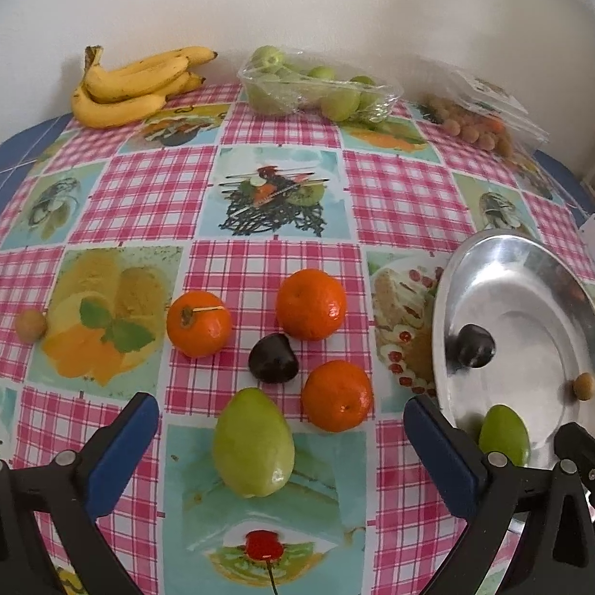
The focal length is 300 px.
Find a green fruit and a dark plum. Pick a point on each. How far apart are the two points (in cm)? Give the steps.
Green fruit: at (253, 444), depth ≈ 11.9 cm
Dark plum: at (274, 358), depth ≈ 15.2 cm
Gap across the image ≈ 3.4 cm
Depth gap = 15.2 − 11.9 = 3.3 cm
Total distance = √(gap across the image² + depth gap²) = √(3.4² + 3.3²) = 4.7 cm
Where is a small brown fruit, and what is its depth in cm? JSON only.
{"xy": [31, 324], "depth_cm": 15.5}
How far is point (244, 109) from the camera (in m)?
0.30
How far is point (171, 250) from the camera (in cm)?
20.4
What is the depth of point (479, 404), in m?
0.16
